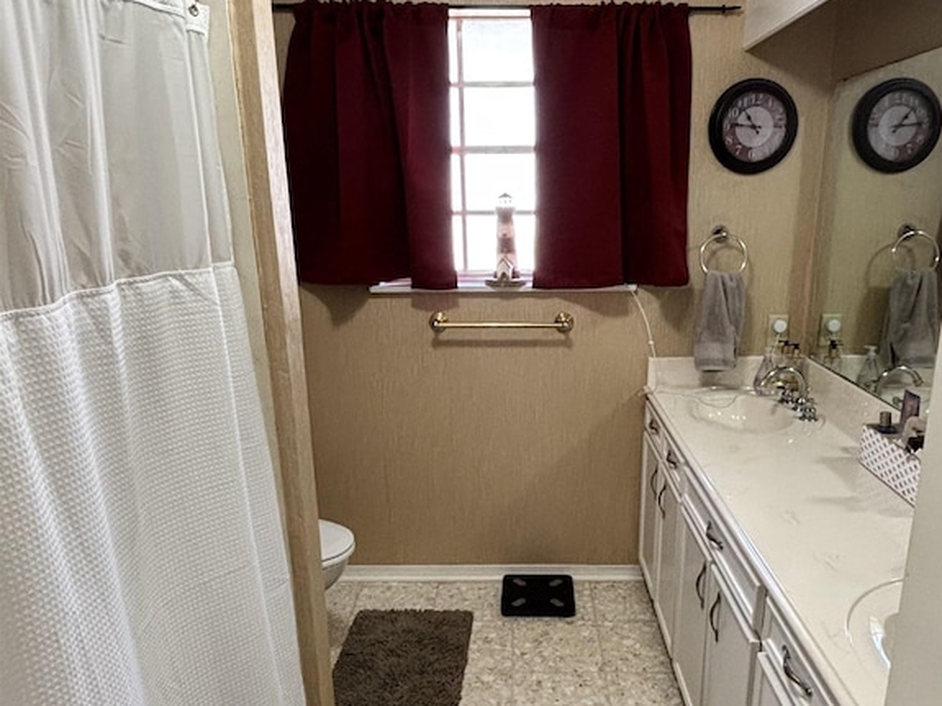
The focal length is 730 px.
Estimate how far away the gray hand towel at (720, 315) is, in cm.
262.9
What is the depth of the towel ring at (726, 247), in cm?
266.1
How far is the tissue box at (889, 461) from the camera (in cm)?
182.7
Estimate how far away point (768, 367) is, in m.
2.678
